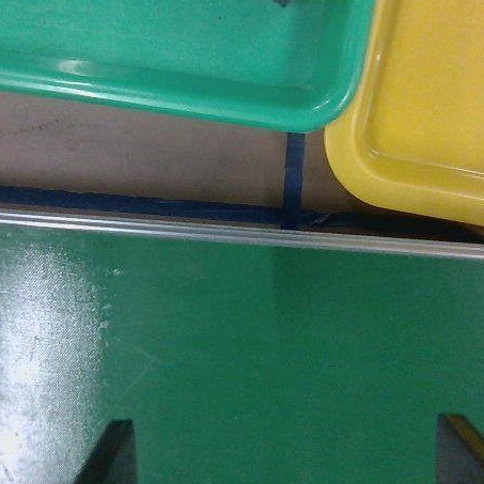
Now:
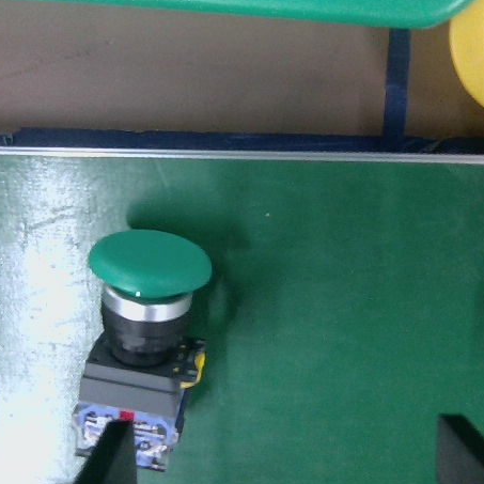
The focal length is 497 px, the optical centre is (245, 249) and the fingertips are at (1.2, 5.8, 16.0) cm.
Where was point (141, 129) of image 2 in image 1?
[82, 191]
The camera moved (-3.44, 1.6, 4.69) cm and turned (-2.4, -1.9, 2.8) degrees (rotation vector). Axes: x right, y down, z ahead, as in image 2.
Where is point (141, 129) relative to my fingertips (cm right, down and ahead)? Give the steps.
Match in image 1: (82, 191)
Lens distortion: small
With the camera's turn undone = (82, 191) rotated by (2.4, 1.9, -2.8) degrees = (96, 178)
Disparity in y = 178 - 129 = 49 px
Pixels from centre = 178 - 249 = -71 px
Depth = (focal length * move down - pixels from centre * move ahead) / disparity = (497 * 1.6 - (-71) * 4.69) / 49 = (795.2 - (-332.99)) / 49 = 1128.19 / 49 = 23.0 cm
Right of the camera = (x - centre x) * depth / focal length = (141 - 245) * 23.0 / 497 = -4.8 cm
Down from the camera = (y - centre y) * depth / focal length = (129 - 249) * 23.0 / 497 = -5.6 cm
From the fingertips = (right, down, depth) - fingertips = (-4.8, -5.6, 23.0) - (1.2, 5.8, 16.0) = (-6.0, -11.4, 7.0) cm
Between the fingers? no
